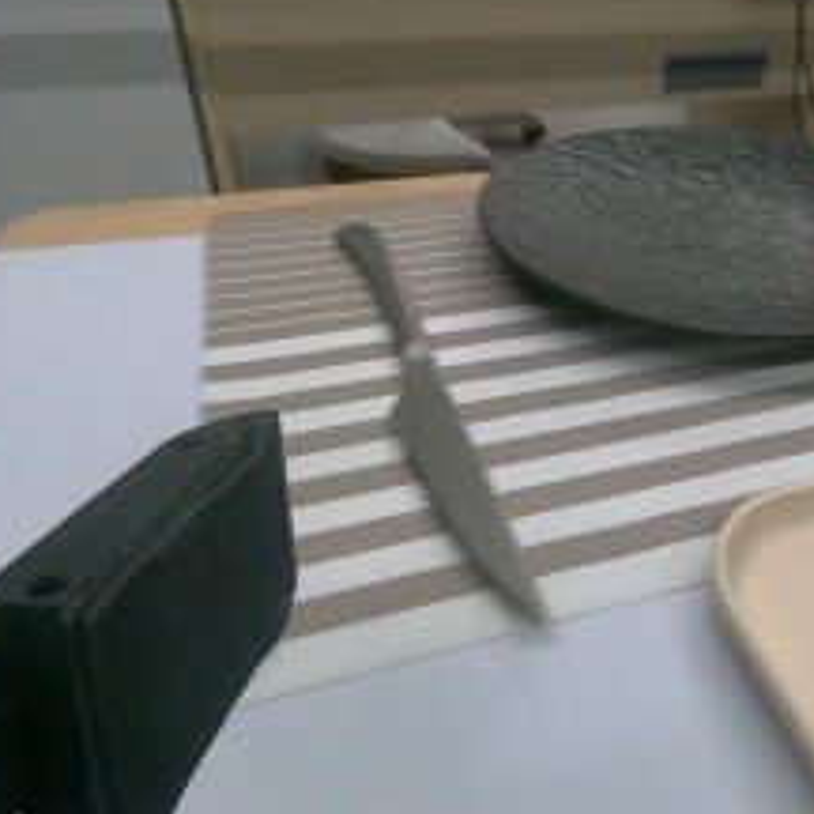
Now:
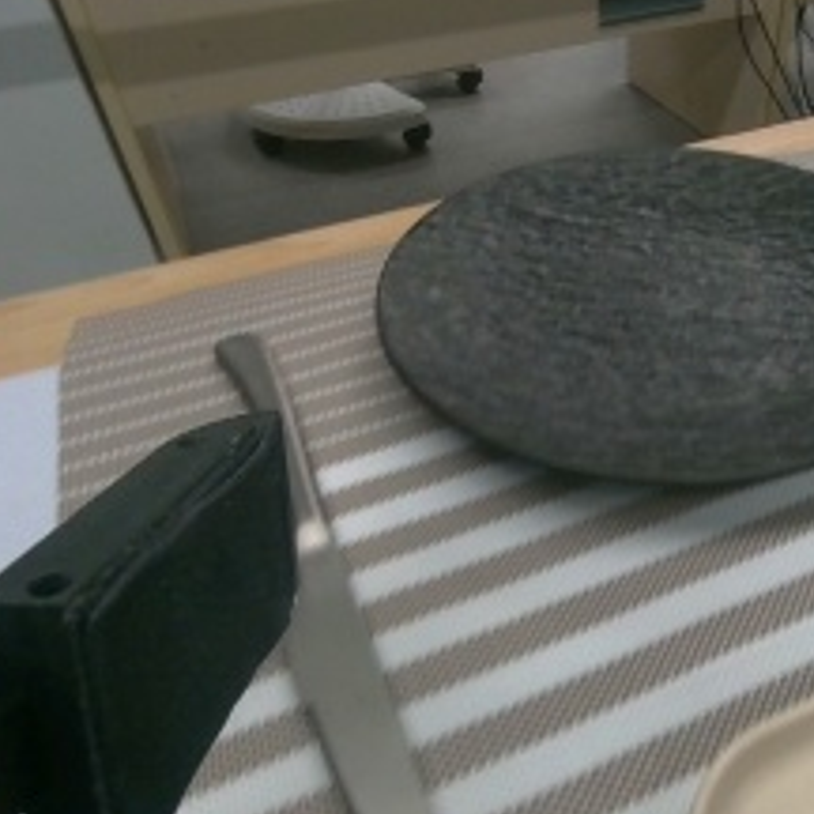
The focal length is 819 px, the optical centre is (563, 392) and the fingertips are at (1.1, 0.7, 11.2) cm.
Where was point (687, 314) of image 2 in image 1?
[738, 245]
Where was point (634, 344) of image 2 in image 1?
[691, 258]
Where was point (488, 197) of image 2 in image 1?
[573, 150]
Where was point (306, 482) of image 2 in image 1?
[411, 324]
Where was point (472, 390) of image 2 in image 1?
[557, 266]
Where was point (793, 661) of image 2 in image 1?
[807, 473]
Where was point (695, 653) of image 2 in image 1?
[727, 461]
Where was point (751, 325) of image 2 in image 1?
[791, 257]
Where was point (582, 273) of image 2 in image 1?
[650, 210]
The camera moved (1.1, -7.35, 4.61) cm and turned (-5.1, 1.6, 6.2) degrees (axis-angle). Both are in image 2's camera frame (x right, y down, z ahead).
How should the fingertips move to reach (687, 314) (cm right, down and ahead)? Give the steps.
Same point in image 1: (738, 245)
Lens distortion: small
Corrected for the turn = (738, 245) rotated by (5.1, -1.6, -6.2) degrees = (697, 152)
Shift in y = 152 - 314 = -162 px
Pixels from centre = 152 - 392 = -240 px
Depth = (focal length * move down - pixels from centre * move ahead) / shift = (819 * (-7.35) - (-240) * 4.61) / (-162) = (-6019.65 - (-1106.4)) / (-162) = -4913.25 / (-162) = 30.3 cm
Right of the camera = (x - centre x) * depth / focal length = (687 - 563) * 30.3 / 819 = 4.6 cm
Down from the camera = (y - centre y) * depth / focal length = (314 - 392) * 30.3 / 819 = -2.9 cm
Offset = (right, down, depth) - fingertips = (4.6, -2.9, 30.3) - (1.1, 0.7, 11.2) = (3.5, -3.6, 19.1) cm
Between the fingers? no
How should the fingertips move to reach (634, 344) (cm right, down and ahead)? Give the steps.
Same point in image 1: (691, 258)
Lens distortion: small
Corrected for the turn = (691, 258) rotated by (5.1, -1.6, -6.2) degrees = (651, 170)
Shift in y = 170 - 344 = -174 px
Pixels from centre = 170 - 392 = -222 px
Depth = (focal length * move down - pixels from centre * move ahead) / shift = (819 * (-7.35) - (-222) * 4.61) / (-174) = (-6019.65 - (-1023.42)) / (-174) = -4996.23 / (-174) = 28.7 cm
Right of the camera = (x - centre x) * depth / focal length = (634 - 563) * 28.7 / 819 = 2.5 cm
Down from the camera = (y - centre y) * depth / focal length = (344 - 392) * 28.7 / 819 = -1.7 cm
Offset = (right, down, depth) - fingertips = (2.5, -1.7, 28.7) - (1.1, 0.7, 11.2) = (1.4, -2.4, 17.5) cm
Between the fingers? no
